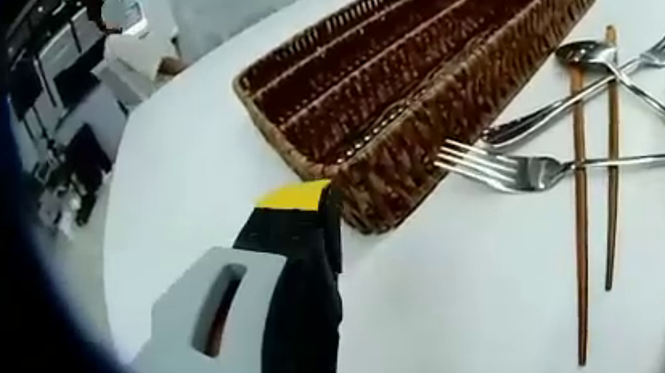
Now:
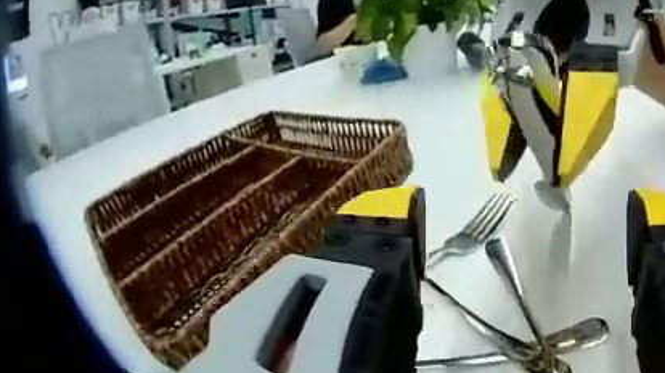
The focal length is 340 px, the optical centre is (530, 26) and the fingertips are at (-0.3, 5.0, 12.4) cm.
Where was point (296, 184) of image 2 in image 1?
[482, 11]
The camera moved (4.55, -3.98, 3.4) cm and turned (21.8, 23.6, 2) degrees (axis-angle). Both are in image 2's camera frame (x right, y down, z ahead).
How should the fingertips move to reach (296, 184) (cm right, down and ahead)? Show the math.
Match in image 1: (482, 11)
Lens distortion: too large to triangulate
Depth by eye ≈ 23.8 cm
Right of the camera ≈ -22.0 cm
Down from the camera ≈ 14.8 cm
From the fingertips = (right, down, depth) - fingertips = (-22.0, 14.8, 23.8) - (-0.3, 5.0, 12.4) = (-21.7, 9.8, 11.4) cm
Between the fingers? no
